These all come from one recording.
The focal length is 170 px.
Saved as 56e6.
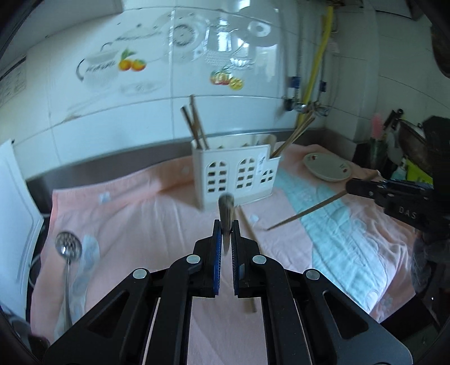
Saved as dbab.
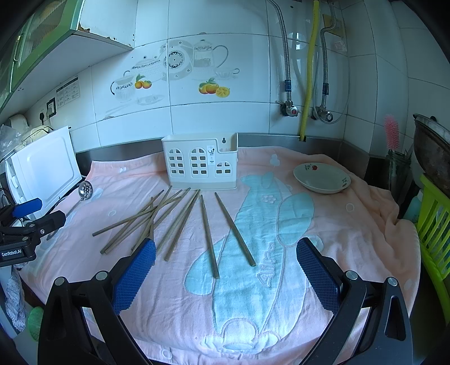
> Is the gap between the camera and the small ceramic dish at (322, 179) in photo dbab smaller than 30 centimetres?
no
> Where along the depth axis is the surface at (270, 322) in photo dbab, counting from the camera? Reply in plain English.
The surface at (270, 322) in photo dbab is at a depth of 17.6 centimetres.
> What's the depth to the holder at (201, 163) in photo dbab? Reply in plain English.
The holder at (201, 163) in photo dbab appears at a camera distance of 43.2 centimetres.
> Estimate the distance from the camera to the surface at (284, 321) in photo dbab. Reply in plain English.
Relative to the camera, the surface at (284, 321) in photo dbab sits at a depth of 17.3 centimetres.
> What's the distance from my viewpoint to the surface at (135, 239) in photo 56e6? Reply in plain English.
The photo places the surface at (135, 239) in photo 56e6 at a depth of 28.6 centimetres.
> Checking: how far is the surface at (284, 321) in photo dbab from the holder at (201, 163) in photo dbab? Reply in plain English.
The 3D distance between the surface at (284, 321) in photo dbab and the holder at (201, 163) in photo dbab comes to 38.3 centimetres.
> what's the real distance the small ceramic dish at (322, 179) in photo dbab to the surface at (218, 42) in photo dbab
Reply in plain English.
Measured in 3D, the distance from the small ceramic dish at (322, 179) in photo dbab to the surface at (218, 42) in photo dbab is 55.2 centimetres.
